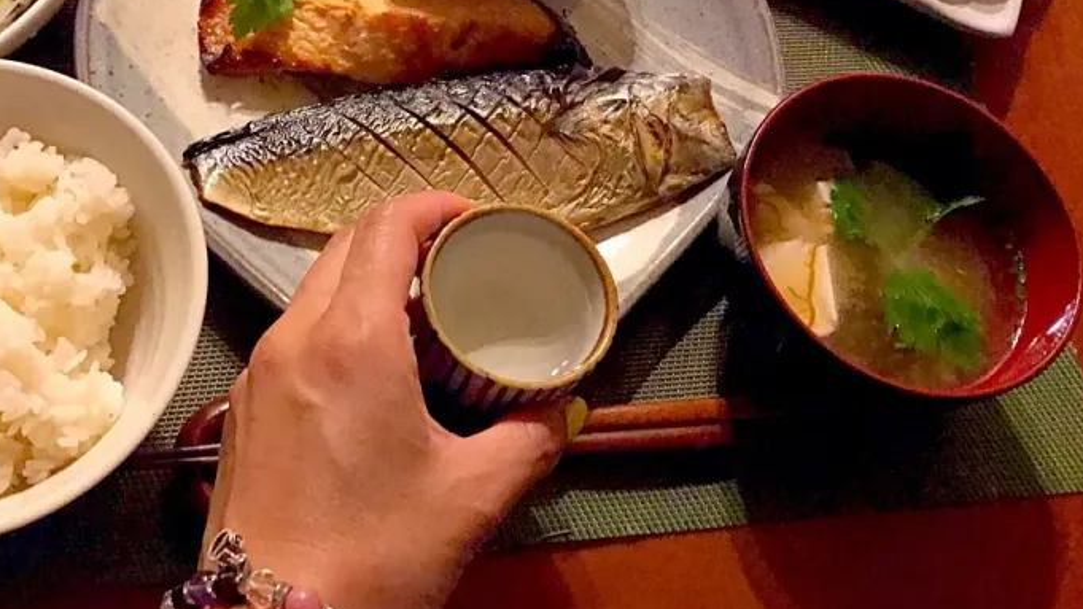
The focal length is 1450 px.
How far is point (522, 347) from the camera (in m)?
0.35
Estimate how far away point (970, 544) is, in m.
0.40
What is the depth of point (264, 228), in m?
0.41
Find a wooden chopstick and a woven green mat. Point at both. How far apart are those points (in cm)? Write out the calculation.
Wooden chopstick: at (592, 436), depth ≈ 39.2 cm
Woven green mat: at (646, 352), depth ≈ 41.7 cm
Offset in the image plane ≈ 2.7 cm
Depth offset = 41.7 - 39.2 = 2.5 cm
Straight-line distance = √(offset in the image plane² + depth offset²) = √(2.7² + 2.5²) = 3.7 cm
